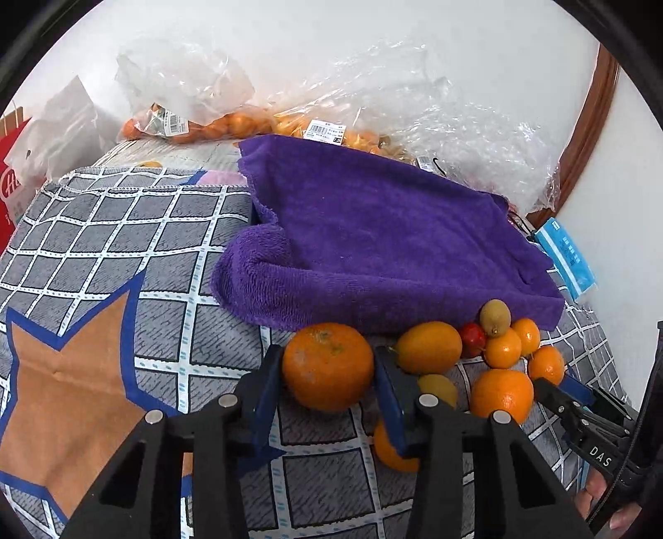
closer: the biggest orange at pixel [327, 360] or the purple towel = biggest orange
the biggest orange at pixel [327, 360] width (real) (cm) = 4
